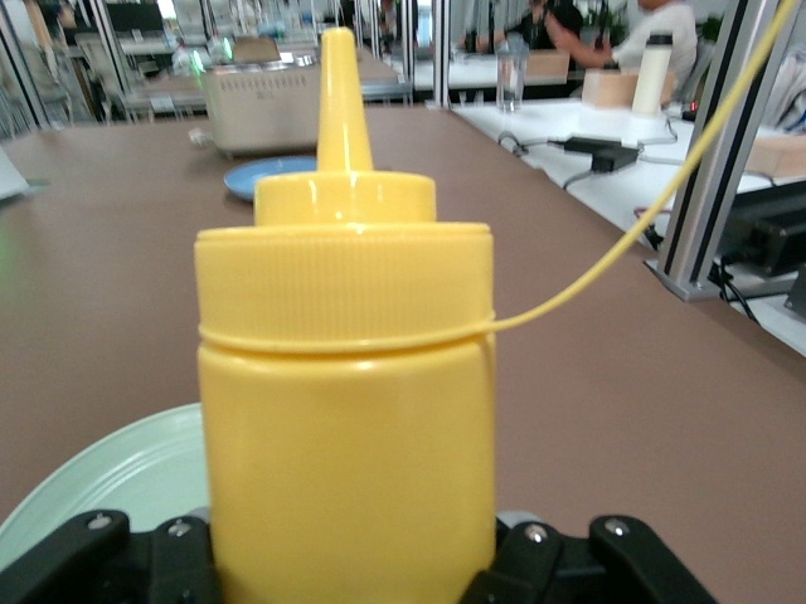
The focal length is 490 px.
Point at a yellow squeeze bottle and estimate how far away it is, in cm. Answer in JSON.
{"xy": [348, 346], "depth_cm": 7.7}
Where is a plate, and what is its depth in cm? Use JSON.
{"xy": [242, 179], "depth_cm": 86.1}
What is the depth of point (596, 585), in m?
0.093
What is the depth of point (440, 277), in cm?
8.2
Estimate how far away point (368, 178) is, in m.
0.085
